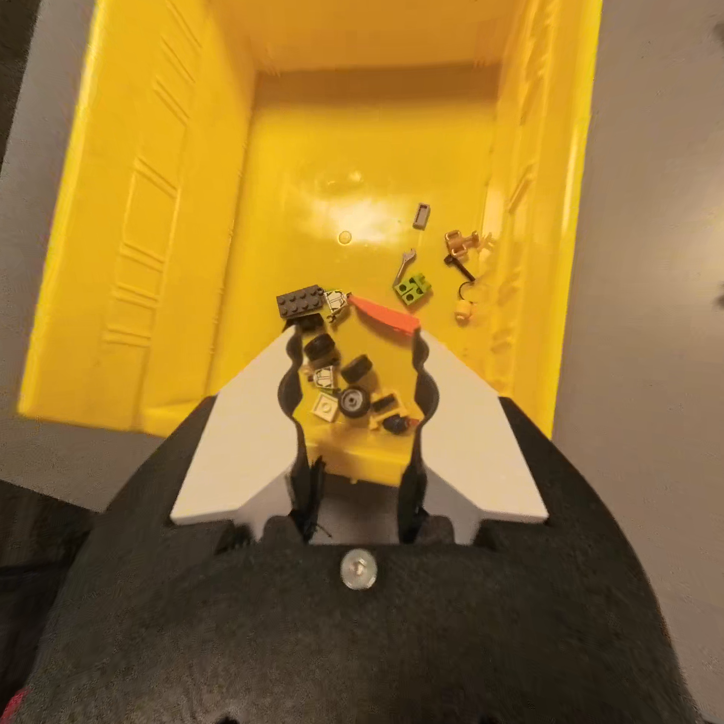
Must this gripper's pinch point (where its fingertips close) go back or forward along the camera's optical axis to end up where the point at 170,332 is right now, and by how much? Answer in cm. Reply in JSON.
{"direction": "forward", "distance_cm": 4.3}

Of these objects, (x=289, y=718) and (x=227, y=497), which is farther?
(x=227, y=497)

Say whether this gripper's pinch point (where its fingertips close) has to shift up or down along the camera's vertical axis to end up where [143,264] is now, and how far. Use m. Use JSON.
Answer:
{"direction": "up", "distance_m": 0.041}

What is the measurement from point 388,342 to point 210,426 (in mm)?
145

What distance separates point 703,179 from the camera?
0.186m

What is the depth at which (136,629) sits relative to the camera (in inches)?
1.74

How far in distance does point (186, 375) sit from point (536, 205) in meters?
0.224

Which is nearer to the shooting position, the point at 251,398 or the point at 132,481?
the point at 132,481

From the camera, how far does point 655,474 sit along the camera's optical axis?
0.585 ft

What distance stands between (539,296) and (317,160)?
20.1 cm

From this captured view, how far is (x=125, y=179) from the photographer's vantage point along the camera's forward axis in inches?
6.26

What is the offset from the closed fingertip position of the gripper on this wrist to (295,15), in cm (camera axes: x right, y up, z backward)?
(-4.4, 21.4, -4.8)

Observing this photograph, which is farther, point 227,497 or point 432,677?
point 227,497

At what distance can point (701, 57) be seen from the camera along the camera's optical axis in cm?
19.1

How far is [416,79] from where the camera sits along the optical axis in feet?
0.721

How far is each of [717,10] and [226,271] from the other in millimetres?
364

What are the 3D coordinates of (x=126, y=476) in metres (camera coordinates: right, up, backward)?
(-0.186, -0.090, -0.240)

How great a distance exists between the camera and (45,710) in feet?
0.130

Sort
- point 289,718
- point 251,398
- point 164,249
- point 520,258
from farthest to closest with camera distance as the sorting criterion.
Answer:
point 164,249
point 520,258
point 251,398
point 289,718

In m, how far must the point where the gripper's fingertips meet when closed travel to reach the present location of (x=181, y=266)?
0.135

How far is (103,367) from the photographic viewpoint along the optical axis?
161 millimetres

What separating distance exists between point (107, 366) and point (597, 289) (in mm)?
291

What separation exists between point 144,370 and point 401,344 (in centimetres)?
16.1

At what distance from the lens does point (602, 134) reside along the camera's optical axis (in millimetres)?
198

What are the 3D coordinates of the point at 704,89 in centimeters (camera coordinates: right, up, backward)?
(21.4, 17.0, -18.9)

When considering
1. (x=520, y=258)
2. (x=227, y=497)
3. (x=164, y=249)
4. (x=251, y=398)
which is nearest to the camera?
(x=227, y=497)

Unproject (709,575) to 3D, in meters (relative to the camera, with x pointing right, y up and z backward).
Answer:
(0.194, -0.119, -0.169)
